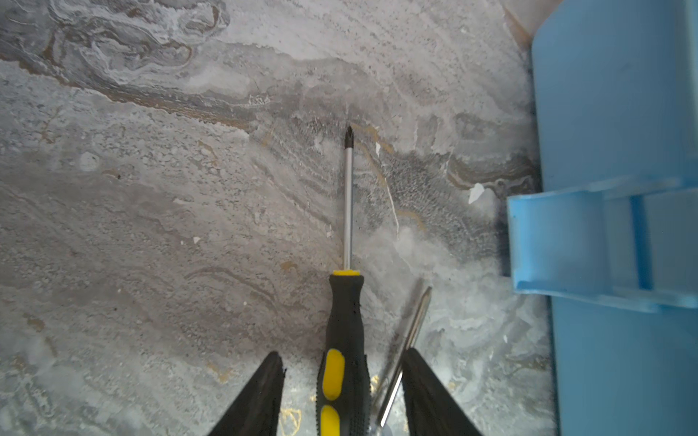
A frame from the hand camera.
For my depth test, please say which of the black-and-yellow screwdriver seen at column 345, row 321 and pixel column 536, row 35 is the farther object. pixel column 536, row 35
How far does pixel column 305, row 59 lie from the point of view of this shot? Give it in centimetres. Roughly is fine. 14
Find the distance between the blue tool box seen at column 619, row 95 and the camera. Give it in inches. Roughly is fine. 4
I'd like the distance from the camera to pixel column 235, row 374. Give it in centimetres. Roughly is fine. 13
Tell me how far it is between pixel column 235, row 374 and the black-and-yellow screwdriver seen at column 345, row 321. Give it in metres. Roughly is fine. 0.07
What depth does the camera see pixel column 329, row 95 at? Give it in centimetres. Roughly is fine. 14
